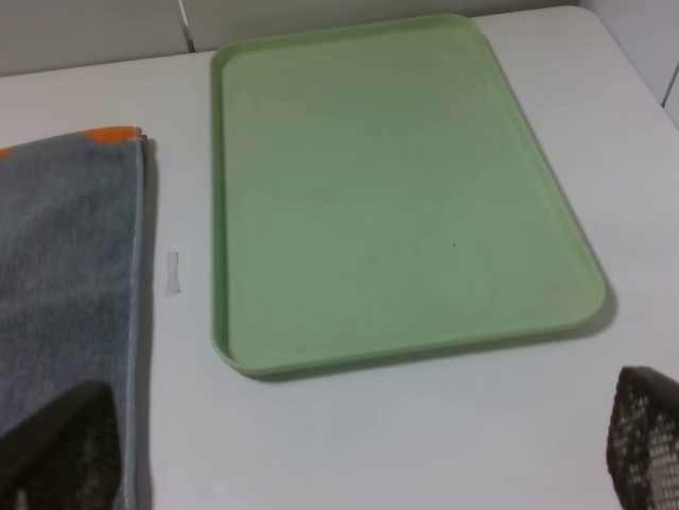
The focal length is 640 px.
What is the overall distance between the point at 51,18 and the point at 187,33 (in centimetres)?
12.2

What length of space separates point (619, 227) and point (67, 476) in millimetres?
453

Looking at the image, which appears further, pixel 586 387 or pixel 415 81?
pixel 415 81

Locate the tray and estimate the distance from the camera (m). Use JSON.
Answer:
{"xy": [393, 191], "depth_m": 0.514}

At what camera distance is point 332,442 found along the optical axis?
1.272 ft

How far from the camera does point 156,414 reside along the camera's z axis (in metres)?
0.404

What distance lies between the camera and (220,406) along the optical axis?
1.331 feet

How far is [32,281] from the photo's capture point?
1.520ft

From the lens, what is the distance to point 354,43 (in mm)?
643

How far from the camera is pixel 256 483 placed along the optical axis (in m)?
0.375

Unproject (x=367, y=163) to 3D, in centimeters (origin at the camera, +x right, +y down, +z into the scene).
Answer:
(2.1, -7.7, 53.5)

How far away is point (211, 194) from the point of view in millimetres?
516

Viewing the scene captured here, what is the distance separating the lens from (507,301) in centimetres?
44.3

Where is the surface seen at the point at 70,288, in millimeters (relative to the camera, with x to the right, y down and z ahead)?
(-191, 23, 458)

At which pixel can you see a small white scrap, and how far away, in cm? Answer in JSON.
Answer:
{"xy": [172, 272], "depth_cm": 47.4}

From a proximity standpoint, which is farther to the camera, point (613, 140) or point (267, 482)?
point (613, 140)

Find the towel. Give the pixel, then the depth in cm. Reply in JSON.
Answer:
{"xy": [64, 288], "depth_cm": 45.8}

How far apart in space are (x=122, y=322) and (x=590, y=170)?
373 millimetres

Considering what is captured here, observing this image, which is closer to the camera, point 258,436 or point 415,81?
point 258,436

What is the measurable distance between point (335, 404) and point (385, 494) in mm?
62
